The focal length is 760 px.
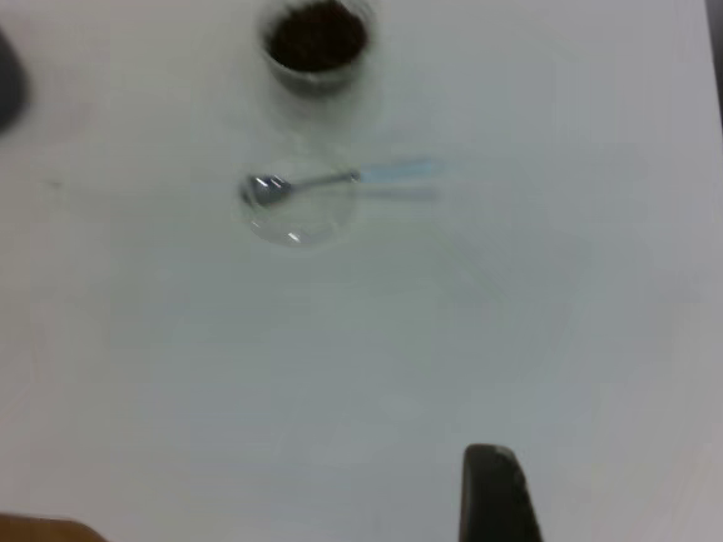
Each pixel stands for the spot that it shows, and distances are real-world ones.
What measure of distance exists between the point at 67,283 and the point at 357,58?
0.263m

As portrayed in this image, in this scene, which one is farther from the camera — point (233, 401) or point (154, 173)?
point (154, 173)

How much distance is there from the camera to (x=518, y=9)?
0.656 meters

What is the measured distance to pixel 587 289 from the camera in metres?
0.554

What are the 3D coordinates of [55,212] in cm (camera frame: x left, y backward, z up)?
(22.8, -56.8, 4.4)

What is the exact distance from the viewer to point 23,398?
0.512m

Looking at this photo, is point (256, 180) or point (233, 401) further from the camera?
point (256, 180)

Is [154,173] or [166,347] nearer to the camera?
[166,347]

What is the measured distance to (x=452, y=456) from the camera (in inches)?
19.85

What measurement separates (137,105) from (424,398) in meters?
0.324

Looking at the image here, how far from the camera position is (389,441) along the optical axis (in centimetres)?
50.7

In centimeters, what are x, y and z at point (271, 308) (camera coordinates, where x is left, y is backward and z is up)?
(6.4, -54.2, -2.7)

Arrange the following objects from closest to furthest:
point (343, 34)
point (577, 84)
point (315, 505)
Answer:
point (315, 505) → point (343, 34) → point (577, 84)

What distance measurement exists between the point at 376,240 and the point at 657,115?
248 mm

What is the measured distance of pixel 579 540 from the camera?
0.486m

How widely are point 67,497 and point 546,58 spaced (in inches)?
19.33

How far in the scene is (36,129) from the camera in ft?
1.958

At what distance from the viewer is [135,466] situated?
49.7cm

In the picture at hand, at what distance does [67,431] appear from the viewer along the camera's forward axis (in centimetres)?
50.4

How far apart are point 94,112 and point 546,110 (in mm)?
358

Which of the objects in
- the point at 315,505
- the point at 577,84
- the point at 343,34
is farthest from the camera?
the point at 577,84

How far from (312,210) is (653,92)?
0.292 metres

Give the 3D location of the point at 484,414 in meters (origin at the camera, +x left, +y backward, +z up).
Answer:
(-0.083, -0.515, -0.098)
